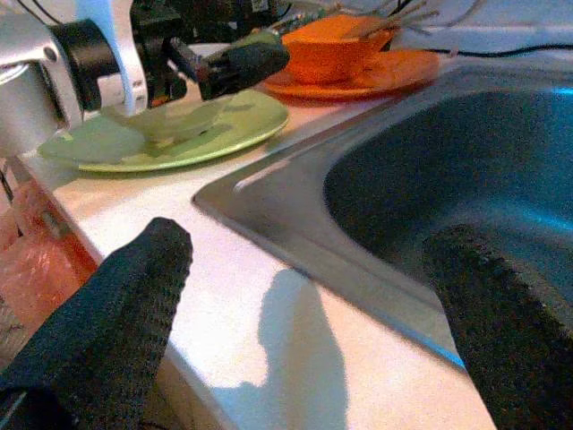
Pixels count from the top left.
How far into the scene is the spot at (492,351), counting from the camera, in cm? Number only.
7.4
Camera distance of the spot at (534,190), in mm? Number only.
420
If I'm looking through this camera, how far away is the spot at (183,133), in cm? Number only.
32.8
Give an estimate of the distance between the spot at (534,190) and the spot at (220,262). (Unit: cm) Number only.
40.3
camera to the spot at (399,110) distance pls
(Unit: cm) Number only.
36.2
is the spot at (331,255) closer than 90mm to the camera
no
